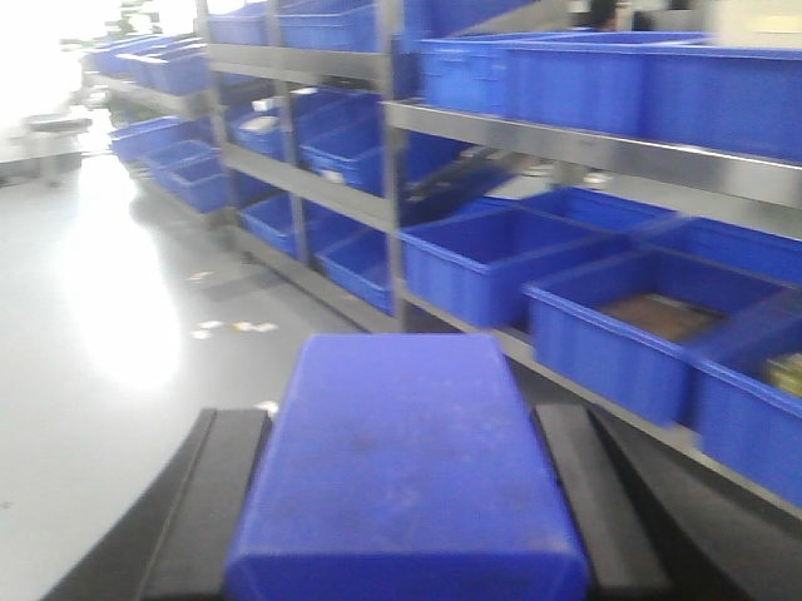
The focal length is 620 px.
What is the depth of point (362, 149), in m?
2.19
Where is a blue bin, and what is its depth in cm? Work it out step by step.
Location: (405, 470)
Endpoints: (257, 467), (553, 467)
Apparent size = 553 - 257 = 296 px
Actual size ≈ 4.3 cm
Distance from the camera = focal length × actual size / apparent size = 620 × 4.3 / 296 = 9.0 cm
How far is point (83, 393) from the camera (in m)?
2.03
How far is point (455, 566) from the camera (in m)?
0.07
